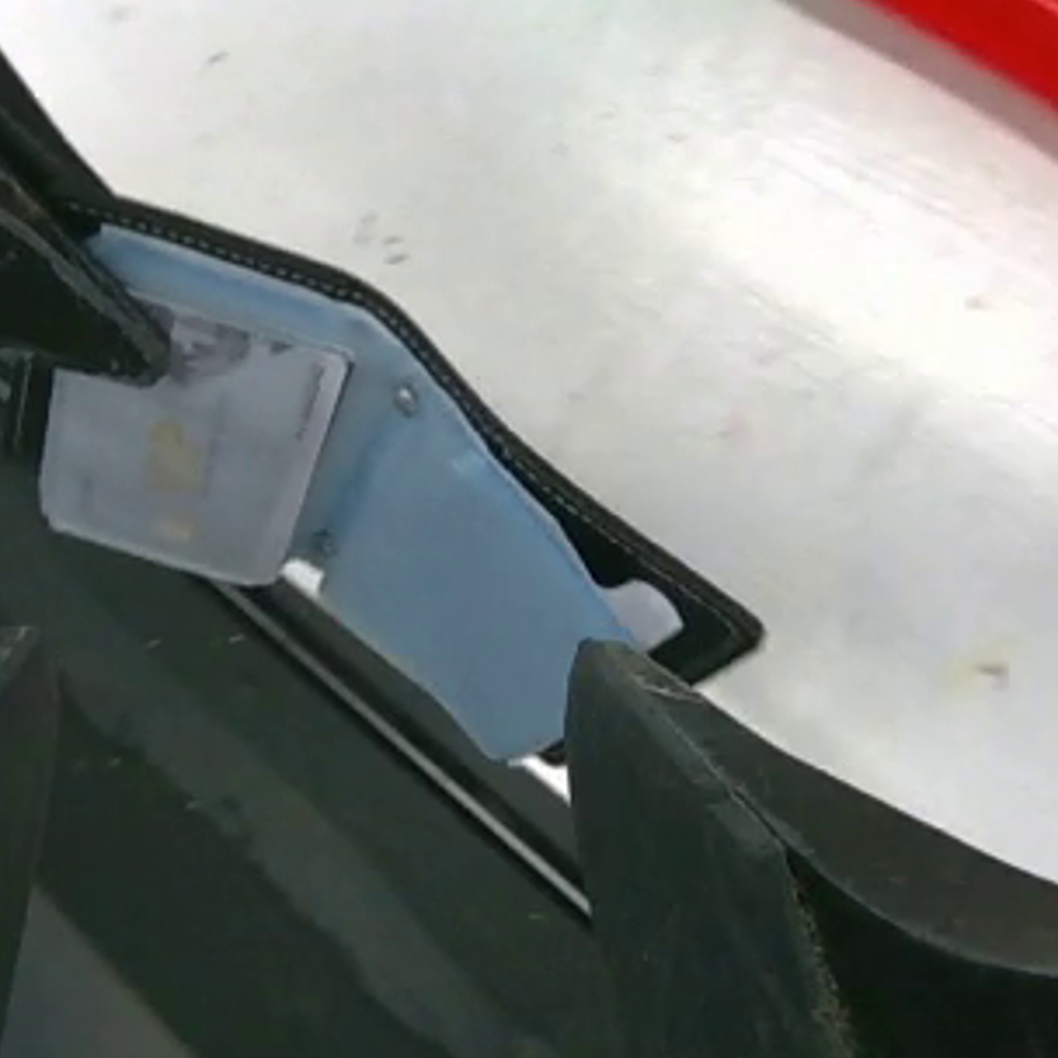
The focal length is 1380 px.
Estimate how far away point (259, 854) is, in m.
0.483
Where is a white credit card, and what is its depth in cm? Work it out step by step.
Position in the image: (182, 471)
Opposite edges: (53, 407), (313, 473)
Span in pixels = √((313 − 53)² + (473 − 407)²) = 268 px
True span ≈ 5.7 cm
Depth = focal length × true span / span in pixels = 1380 × 5.7 / 268 = 29.4 cm
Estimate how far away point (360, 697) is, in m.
0.472
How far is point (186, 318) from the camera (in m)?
0.259
